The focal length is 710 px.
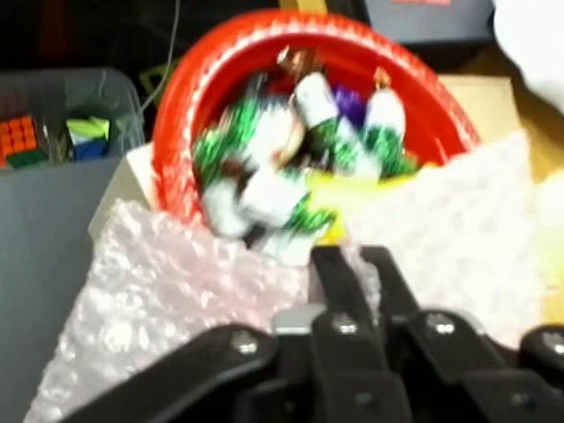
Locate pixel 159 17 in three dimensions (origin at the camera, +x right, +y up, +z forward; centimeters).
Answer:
(-24.3, 38.2, 139.1)

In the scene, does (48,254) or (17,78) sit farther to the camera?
(17,78)

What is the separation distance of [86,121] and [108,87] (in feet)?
0.255

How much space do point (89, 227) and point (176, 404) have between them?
372 millimetres

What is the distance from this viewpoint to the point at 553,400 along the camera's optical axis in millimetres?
102

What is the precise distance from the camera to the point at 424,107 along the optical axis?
1.272 feet

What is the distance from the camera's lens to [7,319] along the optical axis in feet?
1.393

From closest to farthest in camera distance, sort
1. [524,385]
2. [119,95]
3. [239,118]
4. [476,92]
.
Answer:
[524,385] < [239,118] < [476,92] < [119,95]

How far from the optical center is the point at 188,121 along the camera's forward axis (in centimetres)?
31.0

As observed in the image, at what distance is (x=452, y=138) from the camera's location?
15.35 inches

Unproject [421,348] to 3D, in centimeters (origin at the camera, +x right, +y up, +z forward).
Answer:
(2.4, -2.3, 12.4)

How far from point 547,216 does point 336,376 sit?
0.613 m

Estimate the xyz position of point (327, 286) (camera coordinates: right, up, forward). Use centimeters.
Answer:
(0.9, -1.6, 14.8)

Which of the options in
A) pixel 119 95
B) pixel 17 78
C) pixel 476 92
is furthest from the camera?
pixel 119 95

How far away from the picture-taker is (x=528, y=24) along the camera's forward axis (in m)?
0.576

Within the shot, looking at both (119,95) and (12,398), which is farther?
(119,95)

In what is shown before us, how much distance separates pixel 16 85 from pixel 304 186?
77.9 cm

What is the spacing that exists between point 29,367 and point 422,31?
1.227 feet

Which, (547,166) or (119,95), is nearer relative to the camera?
(547,166)

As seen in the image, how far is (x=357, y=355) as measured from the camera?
11.9 centimetres

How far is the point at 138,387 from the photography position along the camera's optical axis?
106mm

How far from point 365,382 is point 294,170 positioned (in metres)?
0.229

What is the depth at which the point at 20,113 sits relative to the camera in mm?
1042
